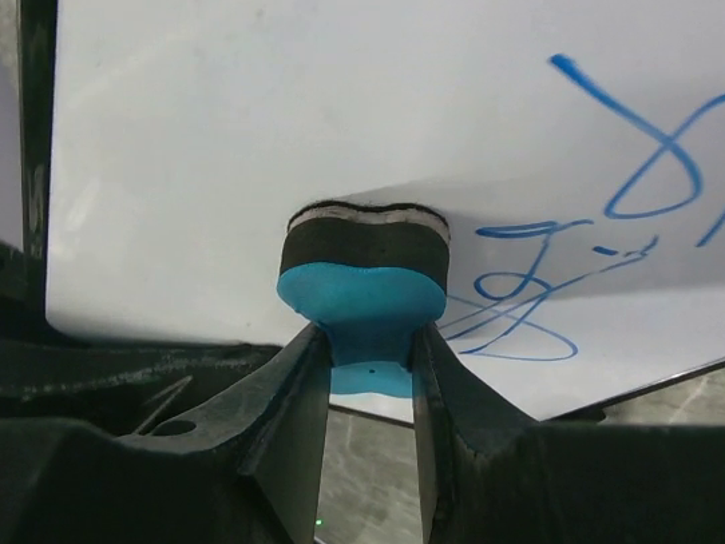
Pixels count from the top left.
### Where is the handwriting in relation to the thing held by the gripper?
The handwriting is to the right of the held object, on the white surface.

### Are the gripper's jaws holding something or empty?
The jaws are closed around an object, holding it.

### What's the z-distance of the blue eraser at pixel 360,288 from the camera?
About 119 mm

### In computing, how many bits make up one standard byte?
Eight bits

### Straight-line distance, the blue eraser at pixel 360,288 to point 11,358?
About 136 mm

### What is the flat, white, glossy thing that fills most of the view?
A whiteboard

